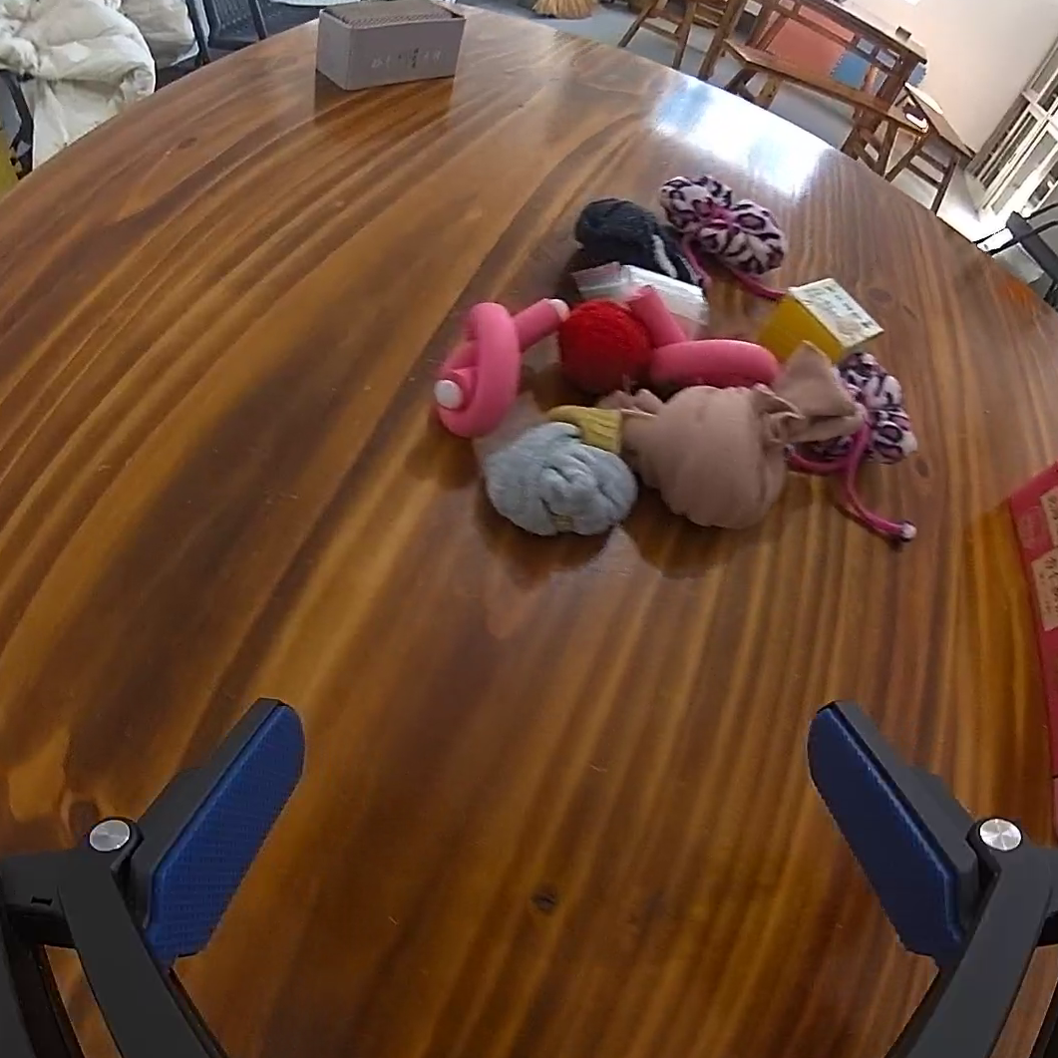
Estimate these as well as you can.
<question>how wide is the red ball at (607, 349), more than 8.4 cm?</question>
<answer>Nope</answer>
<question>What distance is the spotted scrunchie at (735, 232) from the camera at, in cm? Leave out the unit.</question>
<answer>33.7</answer>
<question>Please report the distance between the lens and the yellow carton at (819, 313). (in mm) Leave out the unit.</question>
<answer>290</answer>
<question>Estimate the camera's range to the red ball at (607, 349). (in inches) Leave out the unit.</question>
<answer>9.9</answer>
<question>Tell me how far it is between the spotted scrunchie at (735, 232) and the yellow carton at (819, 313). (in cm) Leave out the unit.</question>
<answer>8.8</answer>
